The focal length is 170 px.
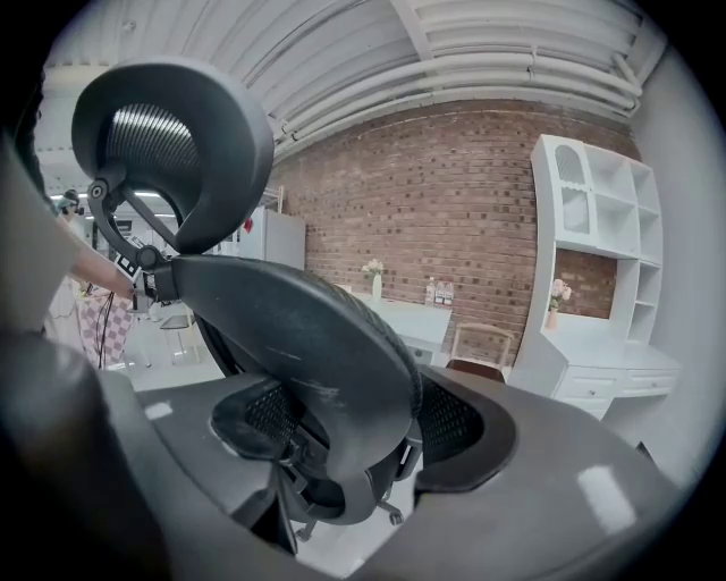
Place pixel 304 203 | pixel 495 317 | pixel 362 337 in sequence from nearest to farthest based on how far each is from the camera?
pixel 362 337
pixel 495 317
pixel 304 203

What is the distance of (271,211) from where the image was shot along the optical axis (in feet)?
4.852

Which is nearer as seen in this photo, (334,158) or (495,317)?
(495,317)

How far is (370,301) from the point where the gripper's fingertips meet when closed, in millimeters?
1311

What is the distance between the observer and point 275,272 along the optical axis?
54mm

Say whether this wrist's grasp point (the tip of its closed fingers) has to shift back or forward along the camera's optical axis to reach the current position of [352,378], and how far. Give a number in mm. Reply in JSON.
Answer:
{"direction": "back", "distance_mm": 47}

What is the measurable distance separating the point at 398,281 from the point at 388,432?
1.435 metres

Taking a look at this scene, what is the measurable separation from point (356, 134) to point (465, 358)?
95.07 inches

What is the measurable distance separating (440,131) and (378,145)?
60.0 cm

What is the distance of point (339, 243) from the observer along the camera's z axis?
1.748 metres

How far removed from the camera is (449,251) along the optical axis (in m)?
1.228

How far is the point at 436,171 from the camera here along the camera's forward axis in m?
1.192

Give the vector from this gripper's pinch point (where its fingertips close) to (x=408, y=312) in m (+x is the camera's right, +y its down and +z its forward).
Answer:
(0.325, 0.144, 1.041)

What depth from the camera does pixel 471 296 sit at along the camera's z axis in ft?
3.868

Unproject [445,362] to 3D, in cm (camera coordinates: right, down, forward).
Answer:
(63.6, 60.5, 118.1)

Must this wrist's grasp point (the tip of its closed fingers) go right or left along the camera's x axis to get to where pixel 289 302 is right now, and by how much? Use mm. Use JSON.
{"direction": "left", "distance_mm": 17}

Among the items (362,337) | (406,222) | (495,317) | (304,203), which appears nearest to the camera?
(362,337)

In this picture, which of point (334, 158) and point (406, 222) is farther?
point (334, 158)

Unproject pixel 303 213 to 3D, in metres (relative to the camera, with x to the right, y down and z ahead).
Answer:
(-0.736, -0.874, 1.994)

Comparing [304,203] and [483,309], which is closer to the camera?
[483,309]

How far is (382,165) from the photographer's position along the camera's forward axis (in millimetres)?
1414

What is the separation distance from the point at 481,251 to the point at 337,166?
166.1cm

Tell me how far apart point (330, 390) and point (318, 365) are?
0.045ft

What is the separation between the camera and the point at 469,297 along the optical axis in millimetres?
1188

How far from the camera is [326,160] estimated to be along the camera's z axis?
1.743 metres

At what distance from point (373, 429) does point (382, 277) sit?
1491 millimetres

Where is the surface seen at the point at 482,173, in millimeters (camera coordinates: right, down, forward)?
(913, -844, 1015)
